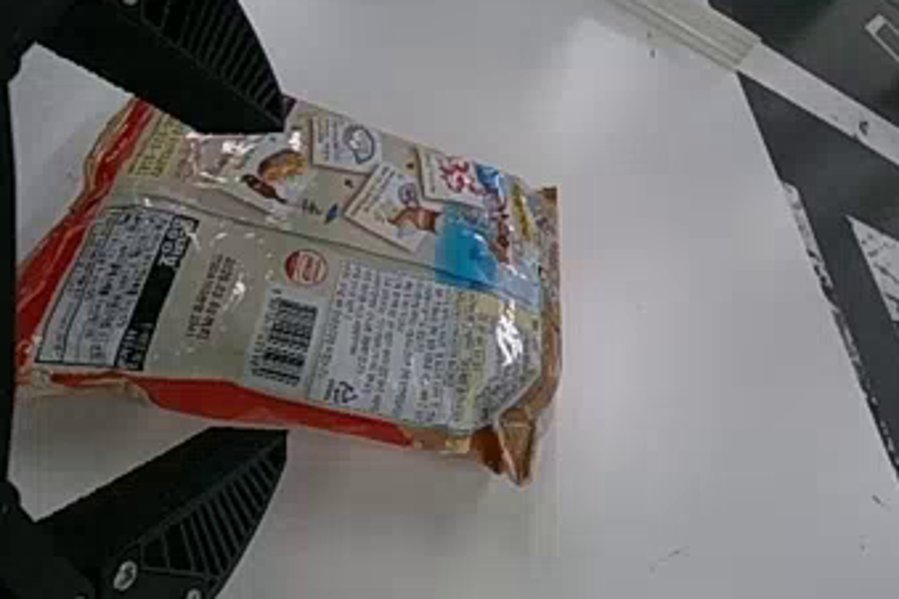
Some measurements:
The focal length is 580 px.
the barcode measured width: 17 mm
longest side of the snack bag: 198 mm
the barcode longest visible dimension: 28 mm
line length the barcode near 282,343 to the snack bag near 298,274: 29 mm
